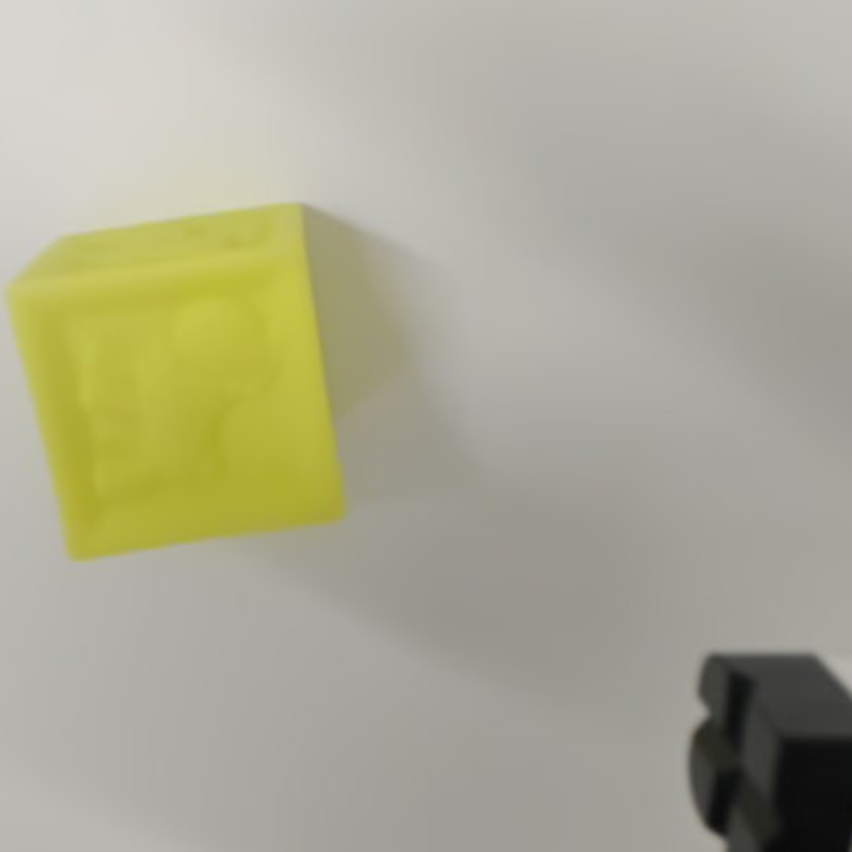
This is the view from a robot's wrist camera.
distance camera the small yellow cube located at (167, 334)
It's 7.3 in away.
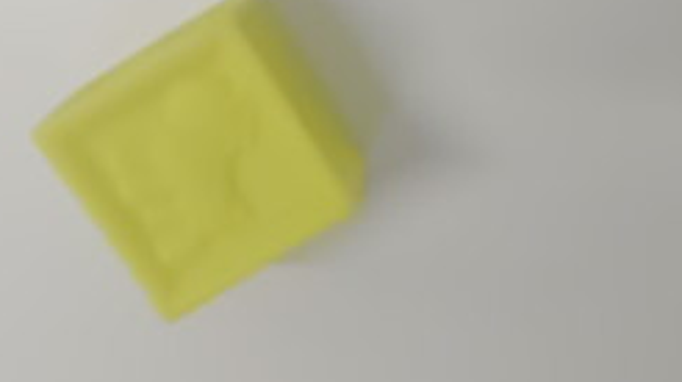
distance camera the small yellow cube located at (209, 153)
It's 12.6 in away.
